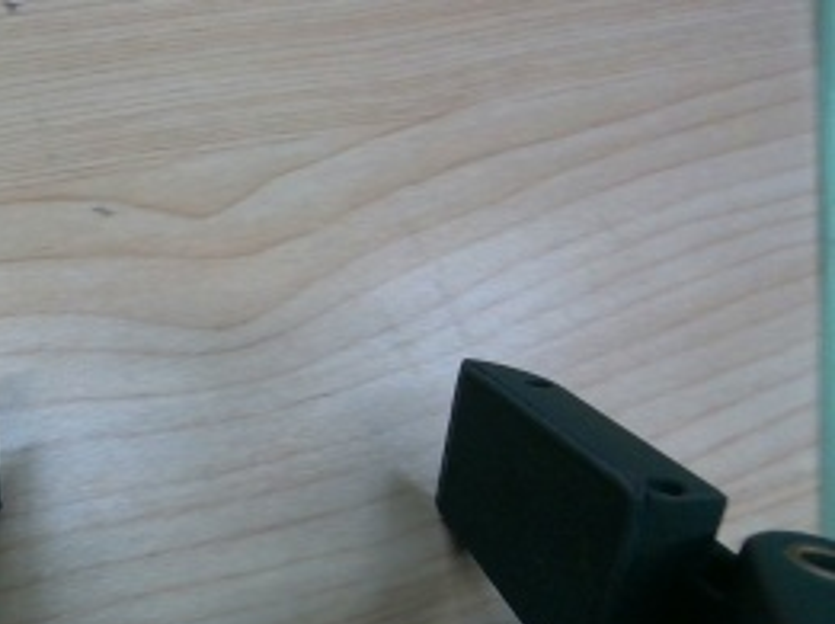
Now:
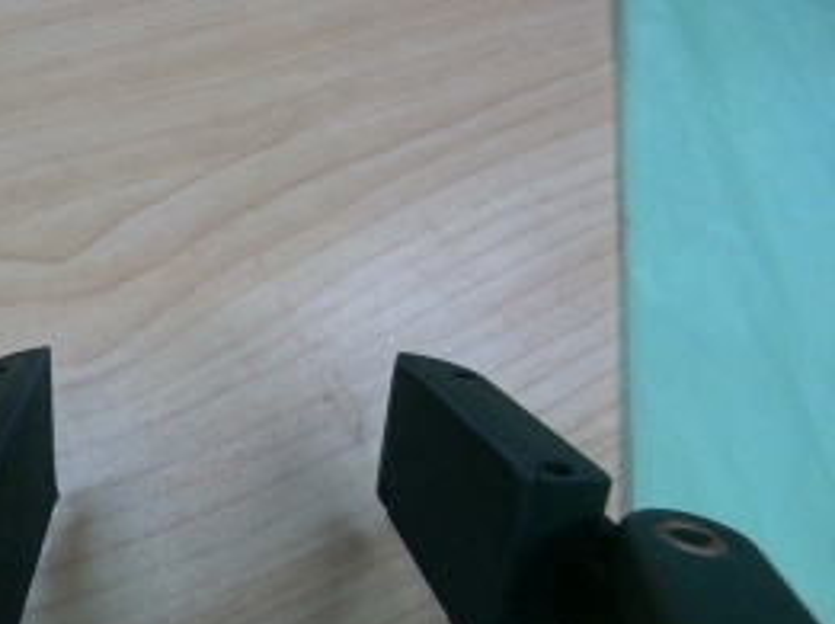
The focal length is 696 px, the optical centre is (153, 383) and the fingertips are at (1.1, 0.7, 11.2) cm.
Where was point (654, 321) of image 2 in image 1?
out of view
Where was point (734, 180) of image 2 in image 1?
out of view
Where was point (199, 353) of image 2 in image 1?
[351, 333]
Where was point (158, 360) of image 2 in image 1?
[305, 335]
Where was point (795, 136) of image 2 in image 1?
out of view
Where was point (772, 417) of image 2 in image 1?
out of view
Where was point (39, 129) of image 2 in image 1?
[182, 75]
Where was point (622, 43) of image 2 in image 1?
[825, 48]
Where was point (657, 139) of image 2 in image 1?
out of view
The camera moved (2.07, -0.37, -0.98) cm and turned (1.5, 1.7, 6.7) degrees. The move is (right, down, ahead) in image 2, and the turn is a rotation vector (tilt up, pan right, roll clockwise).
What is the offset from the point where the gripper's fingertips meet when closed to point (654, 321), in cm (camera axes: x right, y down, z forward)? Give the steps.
Match in image 1: out of view, so can't triangulate
Depth ~ 13.1 cm
Right of the camera = (x - centre x) * depth / focal length = (654 - 153) * 13.1 / 696 = 9.4 cm
Down from the camera = (y - centre y) * depth / focal length = (321 - 383) * 13.1 / 696 = -1.2 cm
From the fingertips = (right, down, depth) - fingertips = (9.4, -1.2, 13.1) - (1.1, 0.7, 11.2) = (8.3, -1.9, 1.9) cm
Between the fingers? no
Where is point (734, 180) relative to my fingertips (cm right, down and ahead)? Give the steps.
Match in image 1: out of view, so can't triangulate
Depth ~ 14.8 cm
Right of the camera ~ 12.5 cm
Down from the camera ~ -4.4 cm
From the fingertips = (right, down, depth) - fingertips = (12.5, -4.4, 14.8) - (1.1, 0.7, 11.2) = (11.4, -5.1, 3.6) cm
Between the fingers? no
